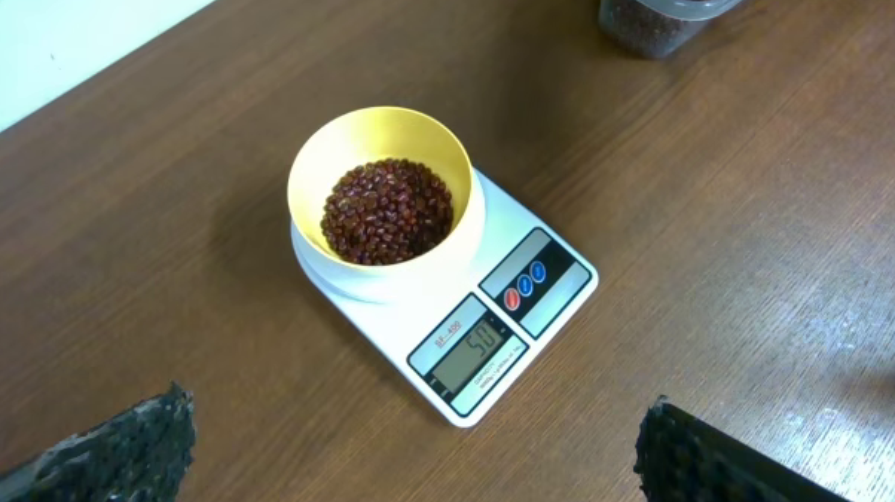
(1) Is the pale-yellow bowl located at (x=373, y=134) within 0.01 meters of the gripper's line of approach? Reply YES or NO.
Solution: NO
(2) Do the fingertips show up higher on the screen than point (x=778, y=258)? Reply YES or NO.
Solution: NO
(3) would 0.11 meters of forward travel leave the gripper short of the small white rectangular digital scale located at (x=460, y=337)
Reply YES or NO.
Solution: YES
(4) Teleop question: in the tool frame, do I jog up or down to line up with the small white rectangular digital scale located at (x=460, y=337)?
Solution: down
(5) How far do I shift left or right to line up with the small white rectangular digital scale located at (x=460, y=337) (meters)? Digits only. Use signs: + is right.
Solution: 0.026
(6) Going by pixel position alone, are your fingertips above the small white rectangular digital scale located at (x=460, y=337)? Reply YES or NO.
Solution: NO
